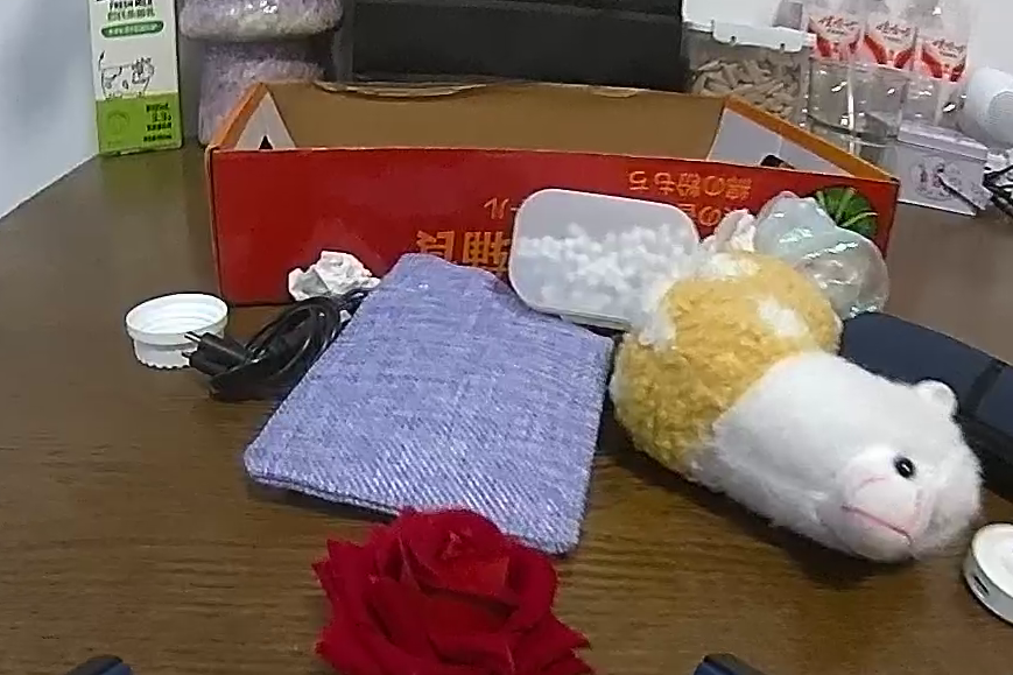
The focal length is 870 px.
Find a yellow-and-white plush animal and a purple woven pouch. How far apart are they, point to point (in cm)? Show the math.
Yellow-and-white plush animal: at (793, 401), depth ≈ 22.6 cm
Purple woven pouch: at (440, 395), depth ≈ 26.7 cm
Offset in the image plane ≈ 9.7 cm
Depth offset = 26.7 - 22.6 = 4.1 cm
Total distance = sqrt(offset in the image plane^2 + depth offset^2) = sqrt(9.7^2 + 4.1^2) = 10.5 cm
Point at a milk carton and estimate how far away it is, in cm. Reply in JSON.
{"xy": [133, 22], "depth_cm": 62.9}
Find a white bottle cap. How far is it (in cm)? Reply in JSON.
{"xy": [177, 329], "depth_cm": 33.0}
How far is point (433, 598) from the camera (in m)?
0.176
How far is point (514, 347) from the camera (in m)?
0.287
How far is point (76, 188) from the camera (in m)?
0.589
